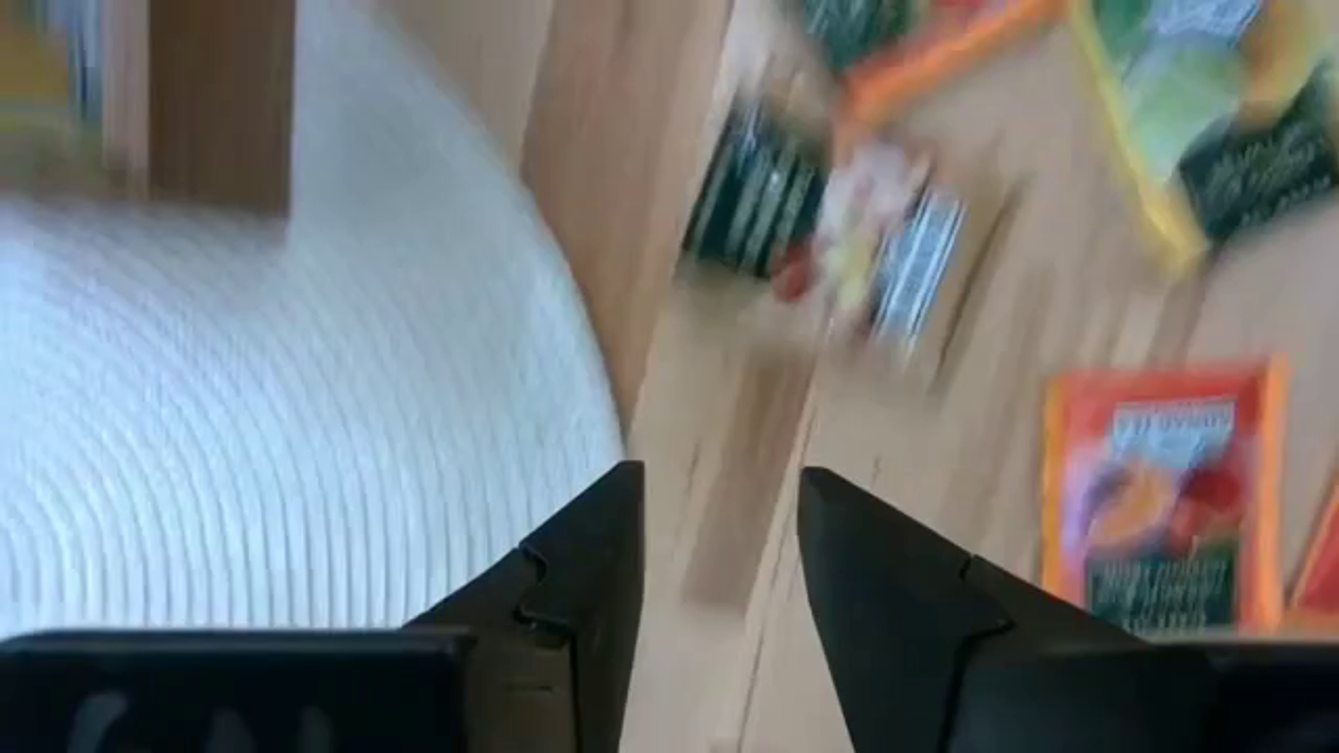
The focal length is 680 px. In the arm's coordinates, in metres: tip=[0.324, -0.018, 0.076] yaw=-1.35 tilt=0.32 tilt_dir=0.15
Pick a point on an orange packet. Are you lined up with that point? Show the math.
Orange packet: at (1164, 438)
Spot straight below the gripper: (706, 444)
Error right in the picture ≈ 0.125 m
Error up in the picture ≈ 0.002 m
Picture right, in the arm's axes = (cos(yaw), sin(yaw)) = (cos(-1.35), sin(-1.35)) = (0.219, -0.976)
Picture up, in the arm's axes = (-sin(yaw), cos(yaw)) = (0.976, 0.219)
Move = error right · picture right + error up · picture up = 0.125 · (0.219, -0.976) + 0.002 · (0.976, 0.219) = (0.029, -0.122) m
Target = tip + move = (0.324, -0.018) + (0.029, -0.122) = (0.353, -0.140) m
Length of the move = √(0.029² + (-0.122)²) = 0.125 m
Lined up (within 0.02 m)? 0.125 ≥ 0.02, so no
